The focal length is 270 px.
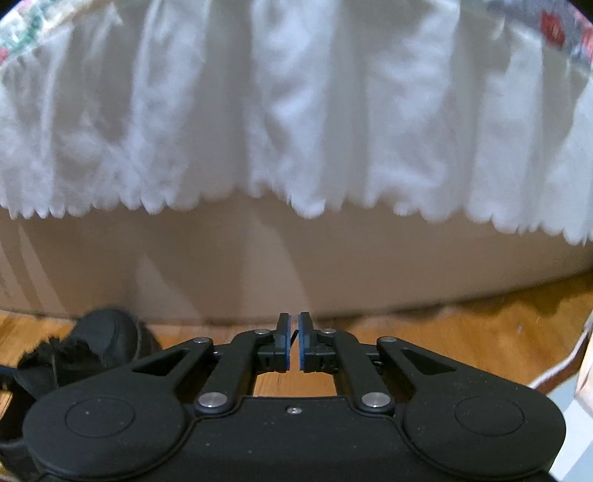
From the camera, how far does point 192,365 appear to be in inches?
2.83

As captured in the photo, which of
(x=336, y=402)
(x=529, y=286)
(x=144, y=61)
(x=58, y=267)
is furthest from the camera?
(x=529, y=286)

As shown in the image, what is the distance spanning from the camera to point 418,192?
22.4cm

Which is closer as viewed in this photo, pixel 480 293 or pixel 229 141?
pixel 229 141

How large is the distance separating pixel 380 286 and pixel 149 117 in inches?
12.05

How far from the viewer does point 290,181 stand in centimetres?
22.1

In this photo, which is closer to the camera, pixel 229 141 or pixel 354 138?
pixel 354 138

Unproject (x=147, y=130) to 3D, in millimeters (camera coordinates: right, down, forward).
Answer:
(-128, -111, 198)

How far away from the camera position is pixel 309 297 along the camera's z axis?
1.064ft

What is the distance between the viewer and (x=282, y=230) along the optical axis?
0.923 feet

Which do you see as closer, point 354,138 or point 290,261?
point 354,138

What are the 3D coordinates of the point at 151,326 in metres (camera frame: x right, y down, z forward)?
(-0.200, 0.097, 0.342)

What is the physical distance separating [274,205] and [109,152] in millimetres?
183

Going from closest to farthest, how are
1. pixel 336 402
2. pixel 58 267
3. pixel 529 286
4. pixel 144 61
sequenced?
pixel 336 402, pixel 144 61, pixel 58 267, pixel 529 286

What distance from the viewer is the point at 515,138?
0.186 metres

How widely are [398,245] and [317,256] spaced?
9.2 cm

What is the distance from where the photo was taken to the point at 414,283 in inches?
12.64

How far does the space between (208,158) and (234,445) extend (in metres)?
0.226

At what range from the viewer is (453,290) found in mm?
332

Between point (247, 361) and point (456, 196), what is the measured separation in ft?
0.783

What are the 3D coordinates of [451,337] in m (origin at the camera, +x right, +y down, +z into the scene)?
(0.202, 0.102, 0.300)

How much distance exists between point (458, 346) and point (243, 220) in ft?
0.969

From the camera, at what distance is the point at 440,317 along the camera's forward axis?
334mm
